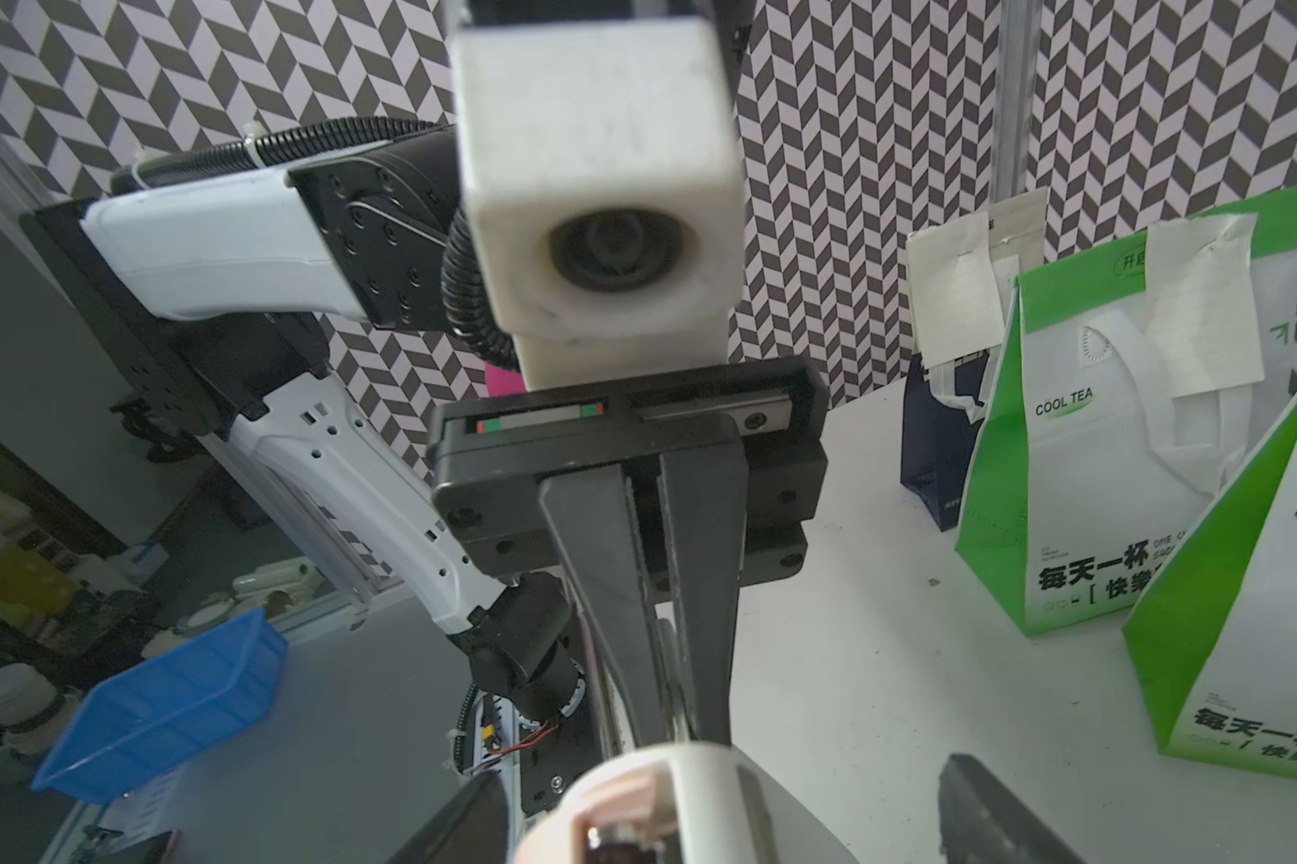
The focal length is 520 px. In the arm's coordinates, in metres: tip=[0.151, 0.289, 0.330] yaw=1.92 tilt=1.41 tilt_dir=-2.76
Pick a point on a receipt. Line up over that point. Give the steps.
Receipt: at (1201, 308)
Where the gripper would land: below the picture
Error right in the picture ≈ 0.306 m
Error up in the picture ≈ 0.285 m
Picture right, in the arm's axes = (cos(yaw), sin(yaw)) = (cos(1.92), sin(1.92)) = (-0.342, 0.940)
Picture up, in the arm's axes = (-sin(yaw), cos(yaw)) = (-0.940, -0.342)
Move = error right · picture right + error up · picture up = 0.306 · (-0.342, 0.940) + 0.285 · (-0.940, -0.342) = (-0.373, 0.190) m
Goal = tip + move = (0.151, 0.289) + (-0.373, 0.190) = (-0.222, 0.479) m
Distance to move = √((-0.373)² + 0.190²) = 0.419 m
Lined up before the move (within 0.02 m)? 0.419 ≥ 0.02, so no
